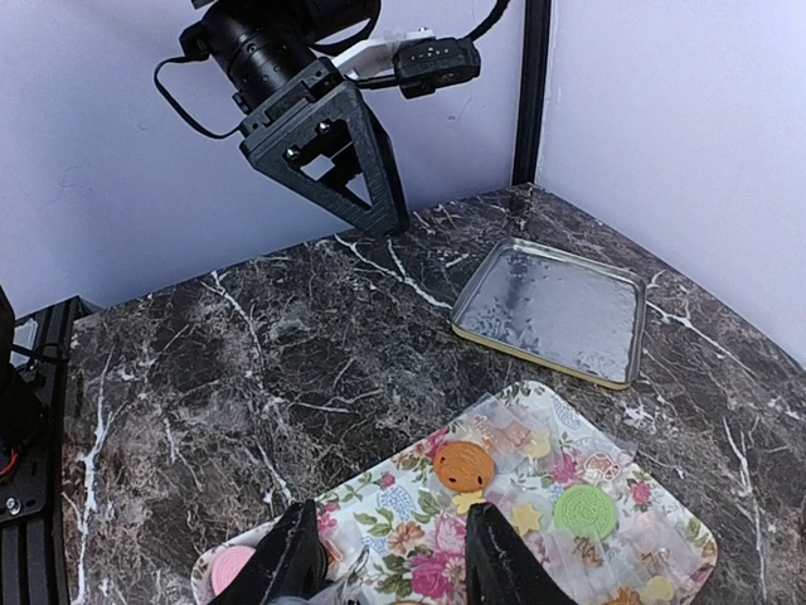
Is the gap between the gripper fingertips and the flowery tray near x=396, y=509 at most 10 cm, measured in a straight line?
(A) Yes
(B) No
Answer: B
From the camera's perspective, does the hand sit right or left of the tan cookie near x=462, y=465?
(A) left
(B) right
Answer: A
